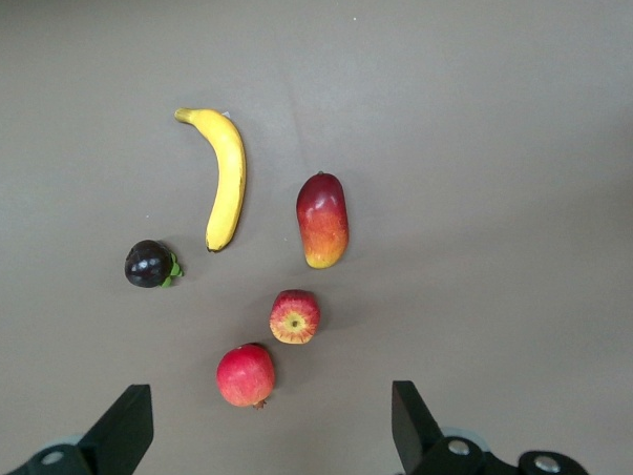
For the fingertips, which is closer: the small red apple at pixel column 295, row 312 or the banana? The small red apple.
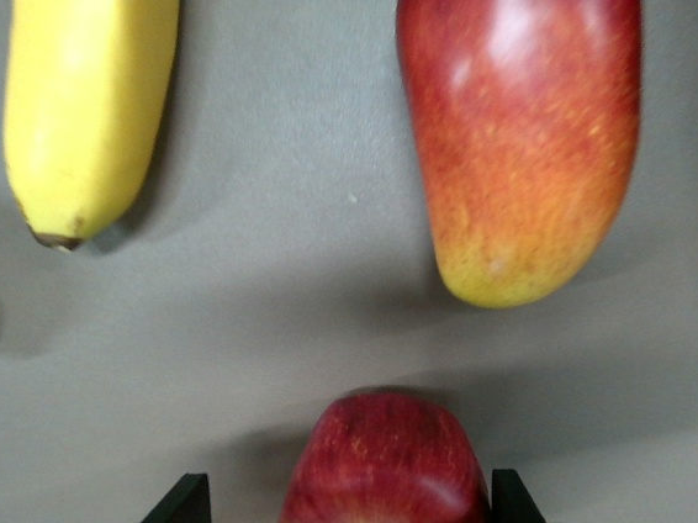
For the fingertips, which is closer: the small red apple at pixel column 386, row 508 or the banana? The small red apple.
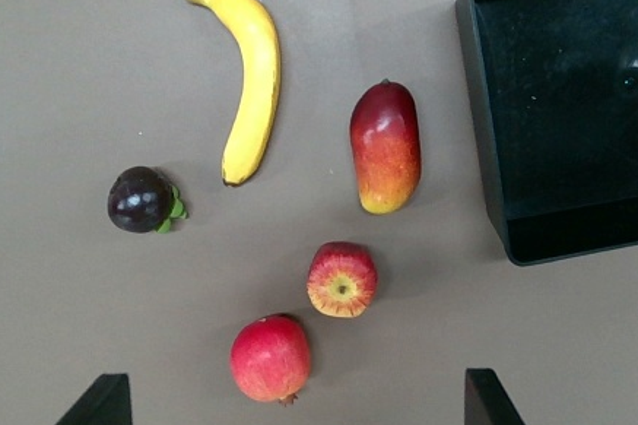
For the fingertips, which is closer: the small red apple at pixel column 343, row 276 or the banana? The small red apple.
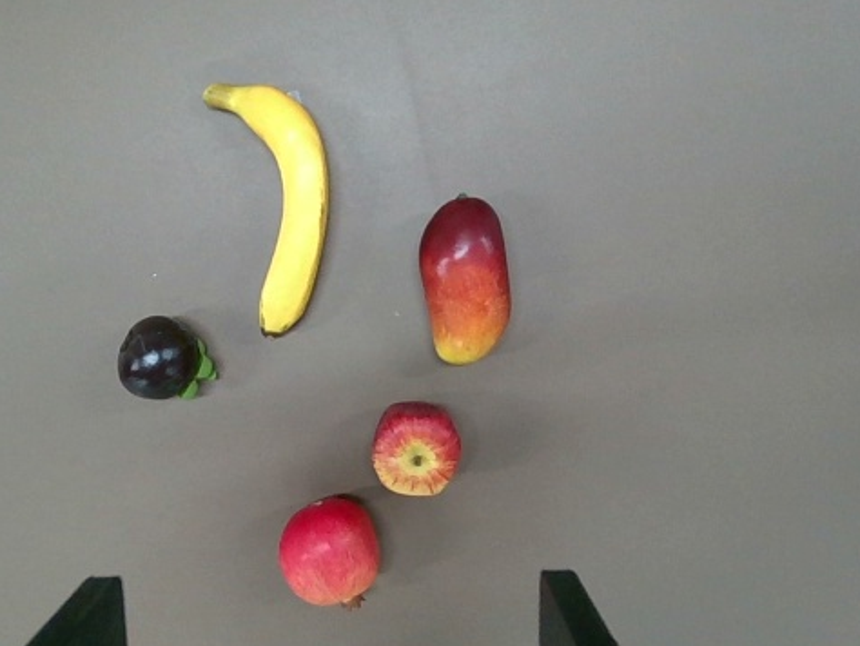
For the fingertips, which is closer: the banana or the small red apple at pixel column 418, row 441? The small red apple.
